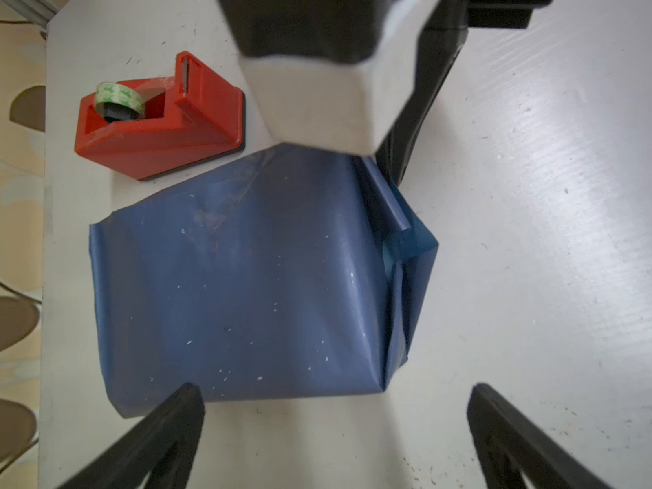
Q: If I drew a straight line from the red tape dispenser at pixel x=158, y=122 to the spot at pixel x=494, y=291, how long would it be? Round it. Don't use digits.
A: Twenty-nine centimetres
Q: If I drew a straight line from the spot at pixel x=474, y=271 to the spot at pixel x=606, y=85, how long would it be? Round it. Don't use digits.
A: Fourteen centimetres
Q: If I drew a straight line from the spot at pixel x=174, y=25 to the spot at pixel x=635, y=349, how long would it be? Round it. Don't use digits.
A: Fifty-three centimetres
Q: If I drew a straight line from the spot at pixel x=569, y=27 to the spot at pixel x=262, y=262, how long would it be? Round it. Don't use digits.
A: Twenty-five centimetres
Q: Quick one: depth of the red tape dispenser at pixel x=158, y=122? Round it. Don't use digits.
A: Twenty-four centimetres
